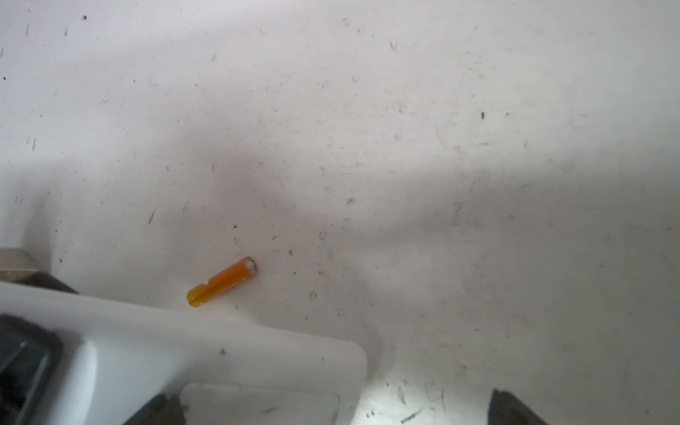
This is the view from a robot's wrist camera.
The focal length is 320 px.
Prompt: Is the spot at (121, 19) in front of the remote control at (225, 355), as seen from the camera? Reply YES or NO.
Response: NO

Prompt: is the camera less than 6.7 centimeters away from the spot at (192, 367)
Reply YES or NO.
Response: NO

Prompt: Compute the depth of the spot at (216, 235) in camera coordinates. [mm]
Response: Estimated at 187 millimeters.

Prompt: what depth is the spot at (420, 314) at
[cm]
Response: Around 14.3 centimeters.

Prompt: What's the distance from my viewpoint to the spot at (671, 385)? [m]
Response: It's roughly 0.112 meters from the lens.

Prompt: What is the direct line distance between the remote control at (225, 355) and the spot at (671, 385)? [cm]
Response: It comes to 15.4 centimeters.

